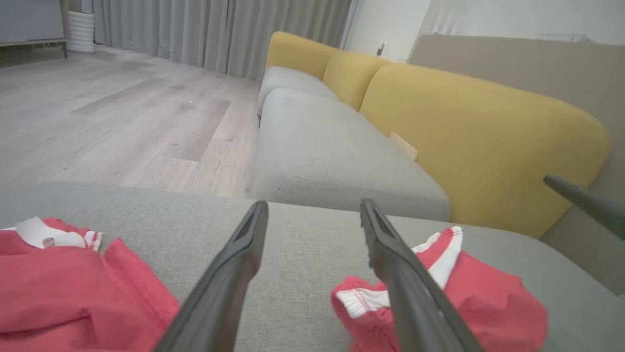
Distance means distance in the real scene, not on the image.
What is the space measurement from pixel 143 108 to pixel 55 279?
5.647 ft

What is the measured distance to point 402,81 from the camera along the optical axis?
1180 millimetres

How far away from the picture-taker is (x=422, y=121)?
38.45 inches

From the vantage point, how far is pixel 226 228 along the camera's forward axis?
1.011 ft

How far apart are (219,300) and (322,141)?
0.69 m

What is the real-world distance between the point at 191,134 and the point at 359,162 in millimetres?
1104

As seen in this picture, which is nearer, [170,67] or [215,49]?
[170,67]

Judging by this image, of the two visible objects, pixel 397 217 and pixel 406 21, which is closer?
pixel 397 217

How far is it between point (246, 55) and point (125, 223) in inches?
139.35

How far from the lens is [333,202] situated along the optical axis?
595 millimetres

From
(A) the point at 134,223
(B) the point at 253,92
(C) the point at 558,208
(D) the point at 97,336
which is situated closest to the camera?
(D) the point at 97,336

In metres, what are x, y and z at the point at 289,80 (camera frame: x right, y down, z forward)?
(-0.171, -0.775, 1.738)

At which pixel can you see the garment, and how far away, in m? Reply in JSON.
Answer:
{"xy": [488, 303], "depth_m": 0.237}

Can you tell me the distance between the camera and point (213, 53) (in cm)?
311.9

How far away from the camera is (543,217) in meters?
0.69

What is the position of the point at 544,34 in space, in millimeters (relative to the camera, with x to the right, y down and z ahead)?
(1122, -739, 1081)

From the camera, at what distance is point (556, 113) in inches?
22.29

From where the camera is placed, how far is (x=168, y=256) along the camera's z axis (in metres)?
0.25
